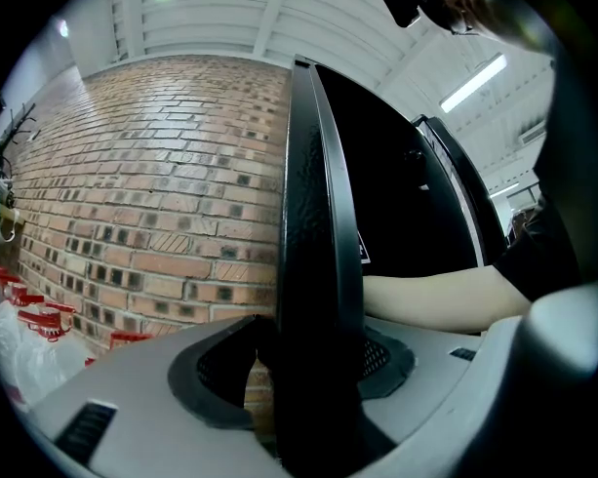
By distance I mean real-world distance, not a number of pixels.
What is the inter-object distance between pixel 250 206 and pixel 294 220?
0.410 metres

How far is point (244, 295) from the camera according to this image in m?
0.367

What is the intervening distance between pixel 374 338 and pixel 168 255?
1.515ft

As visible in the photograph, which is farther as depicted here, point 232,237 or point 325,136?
point 232,237

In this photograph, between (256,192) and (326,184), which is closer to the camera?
(326,184)

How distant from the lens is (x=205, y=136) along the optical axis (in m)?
0.439

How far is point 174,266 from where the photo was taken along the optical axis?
1.032 ft

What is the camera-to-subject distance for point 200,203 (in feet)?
1.251

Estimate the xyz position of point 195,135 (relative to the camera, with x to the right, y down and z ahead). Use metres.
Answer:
(-0.395, -0.402, 0.425)

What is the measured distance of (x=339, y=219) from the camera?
0.070 metres

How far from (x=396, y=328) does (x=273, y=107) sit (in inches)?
37.06

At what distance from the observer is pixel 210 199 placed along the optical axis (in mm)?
395

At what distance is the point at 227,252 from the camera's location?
1.246 feet

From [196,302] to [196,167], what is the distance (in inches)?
16.53

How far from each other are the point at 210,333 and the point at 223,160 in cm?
53.9

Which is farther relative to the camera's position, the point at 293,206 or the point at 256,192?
the point at 256,192

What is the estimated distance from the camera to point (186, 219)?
0.355m

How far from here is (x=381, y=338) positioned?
61 millimetres

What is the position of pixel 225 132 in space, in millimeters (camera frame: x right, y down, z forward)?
(-290, -428, 475)

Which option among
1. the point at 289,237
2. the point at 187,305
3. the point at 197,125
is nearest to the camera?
the point at 289,237

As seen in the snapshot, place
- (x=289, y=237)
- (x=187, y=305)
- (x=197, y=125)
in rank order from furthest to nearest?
(x=197, y=125) > (x=187, y=305) > (x=289, y=237)

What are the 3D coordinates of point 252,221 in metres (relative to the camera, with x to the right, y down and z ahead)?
(-0.141, -0.052, 0.431)

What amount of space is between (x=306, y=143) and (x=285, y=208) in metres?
0.047
